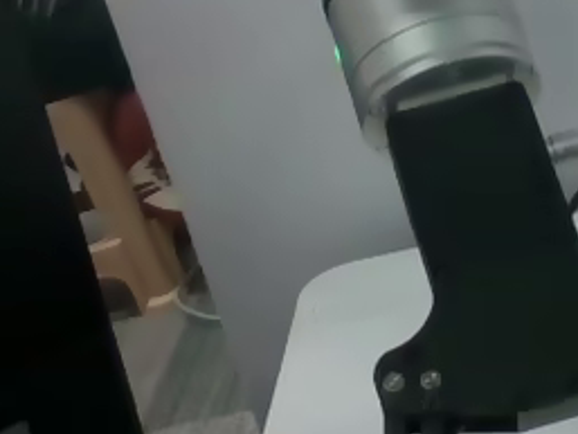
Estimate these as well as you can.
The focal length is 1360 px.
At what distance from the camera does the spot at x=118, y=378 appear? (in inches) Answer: about 29.3 in
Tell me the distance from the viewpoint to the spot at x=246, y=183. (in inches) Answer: about 29.6 in
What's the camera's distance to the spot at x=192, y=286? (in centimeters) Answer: about 267.5 cm
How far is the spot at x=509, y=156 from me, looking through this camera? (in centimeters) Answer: about 38.1 cm
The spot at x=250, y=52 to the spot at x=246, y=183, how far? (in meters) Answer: about 0.075 m
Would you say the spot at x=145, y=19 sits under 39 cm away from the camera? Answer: nope
